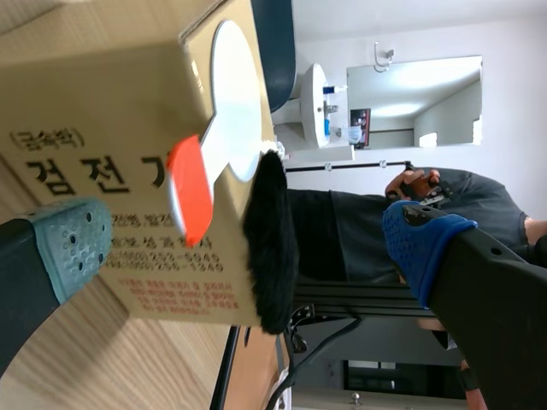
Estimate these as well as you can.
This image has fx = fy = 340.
depth order point column 311, row 88 vs point column 356, row 147 - farther: point column 356, row 147
sensor-to-point column 277, row 243 distance: 17.4 cm
camera proximity point column 102, row 336 vs point column 228, row 59: point column 228, row 59
point column 119, row 96 camera depth: 11.5 cm
camera range to point column 146, row 286: 19.9 cm
